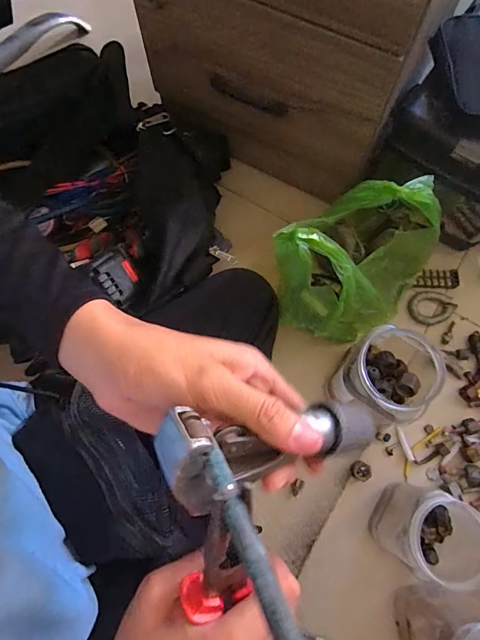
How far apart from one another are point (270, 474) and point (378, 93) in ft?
1.616

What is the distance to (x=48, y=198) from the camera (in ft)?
2.137

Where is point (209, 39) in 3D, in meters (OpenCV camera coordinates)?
(-0.044, -0.399, 0.560)

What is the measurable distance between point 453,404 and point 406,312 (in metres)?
0.167

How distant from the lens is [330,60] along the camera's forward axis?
488mm

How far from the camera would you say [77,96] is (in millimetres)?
582

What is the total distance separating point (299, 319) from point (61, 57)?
526 millimetres

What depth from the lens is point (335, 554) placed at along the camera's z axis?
1.916 feet

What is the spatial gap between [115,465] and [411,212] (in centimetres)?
56.3

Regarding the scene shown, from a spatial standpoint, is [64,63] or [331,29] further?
[64,63]

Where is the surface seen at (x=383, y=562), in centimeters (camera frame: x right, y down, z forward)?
(20.5, 34.7, 56.2)

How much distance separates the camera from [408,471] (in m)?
0.596

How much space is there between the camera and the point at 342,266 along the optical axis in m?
0.476

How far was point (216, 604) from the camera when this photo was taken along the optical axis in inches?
8.05

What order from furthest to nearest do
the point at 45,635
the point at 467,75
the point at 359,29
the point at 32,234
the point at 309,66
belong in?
the point at 32,234, the point at 467,75, the point at 309,66, the point at 359,29, the point at 45,635

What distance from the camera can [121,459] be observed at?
1.373ft

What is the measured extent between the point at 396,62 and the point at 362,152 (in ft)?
0.527

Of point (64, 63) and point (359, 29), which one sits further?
point (64, 63)

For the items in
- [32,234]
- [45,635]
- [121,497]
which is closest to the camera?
[45,635]

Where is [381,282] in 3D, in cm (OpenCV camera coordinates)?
(23.0, -6.1, 63.8)

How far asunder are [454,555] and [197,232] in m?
0.555

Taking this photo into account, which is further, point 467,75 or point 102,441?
point 467,75

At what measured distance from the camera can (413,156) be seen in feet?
2.080
